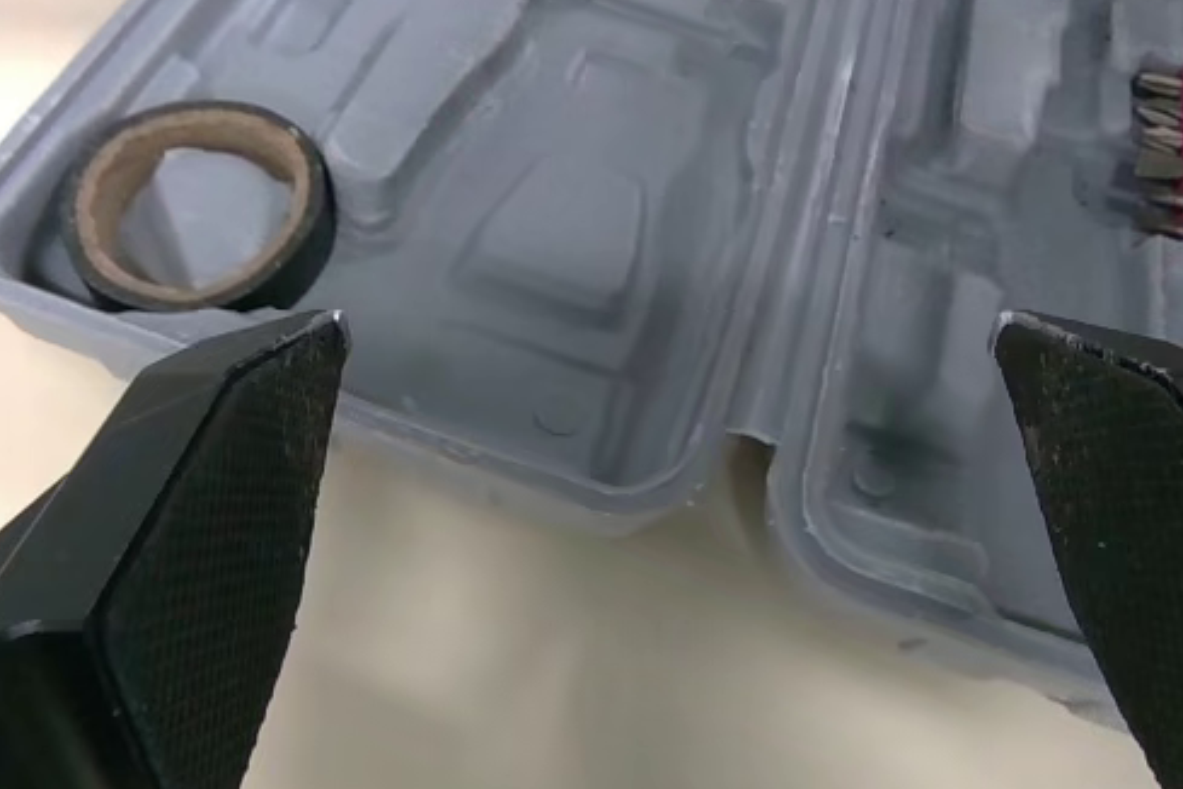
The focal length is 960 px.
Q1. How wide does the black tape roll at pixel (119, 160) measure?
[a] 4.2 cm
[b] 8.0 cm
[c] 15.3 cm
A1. [a] 4.2 cm

